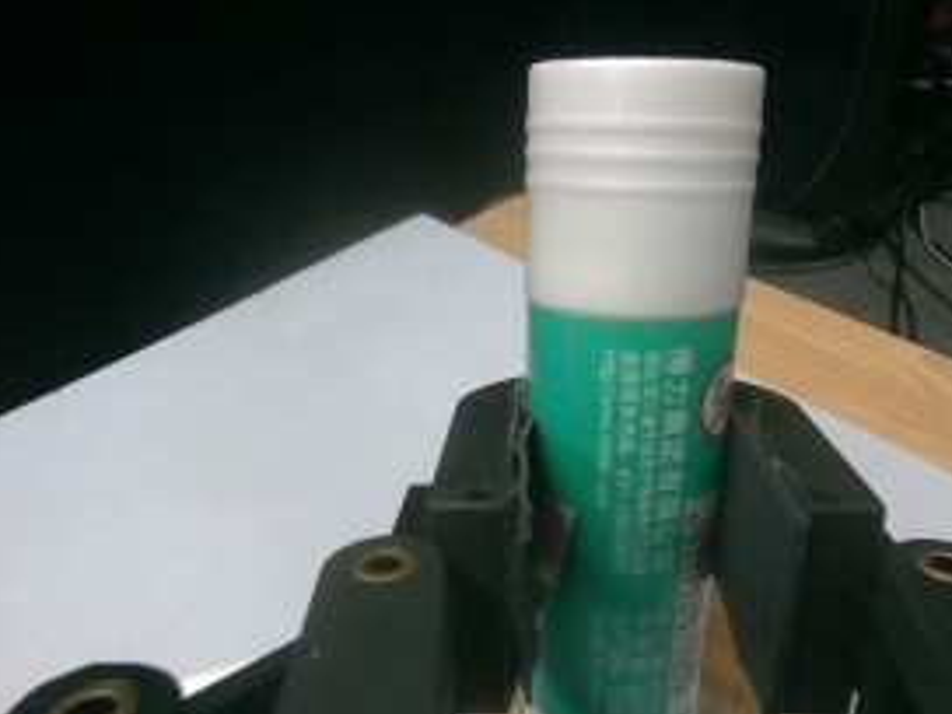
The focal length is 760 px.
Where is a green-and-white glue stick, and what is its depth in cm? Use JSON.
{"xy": [645, 124], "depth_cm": 7.9}
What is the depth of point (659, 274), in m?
0.08
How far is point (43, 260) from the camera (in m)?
0.67
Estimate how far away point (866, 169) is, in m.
1.41
